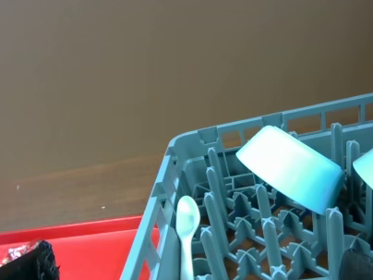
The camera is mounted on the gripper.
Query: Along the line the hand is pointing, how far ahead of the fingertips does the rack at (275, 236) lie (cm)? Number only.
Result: 13.6
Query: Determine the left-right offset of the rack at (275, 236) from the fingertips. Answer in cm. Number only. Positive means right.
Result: +6.7
